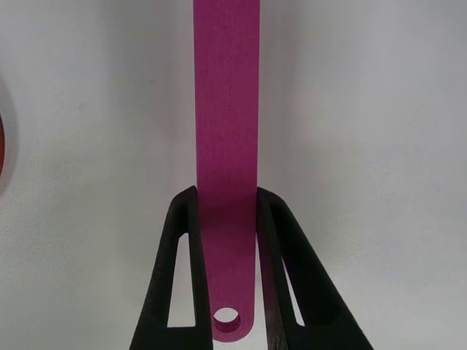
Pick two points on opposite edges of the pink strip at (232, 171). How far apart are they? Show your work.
True size ≈ 1.7 cm
Opposite edges: (197, 171), (256, 171)
Apparent size = 256 - 197 = 59 px
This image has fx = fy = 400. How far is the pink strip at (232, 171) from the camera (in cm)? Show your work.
Distance = focal length * true size / apparent size = 400 * 1.7 / 59 = 11.5 cm
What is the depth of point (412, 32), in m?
0.139
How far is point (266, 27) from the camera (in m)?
0.134
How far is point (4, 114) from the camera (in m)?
0.135
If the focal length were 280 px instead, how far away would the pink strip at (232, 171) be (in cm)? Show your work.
Distance = focal length * true size / apparent size = 280 * 1.7 / 59 = 8.1 cm
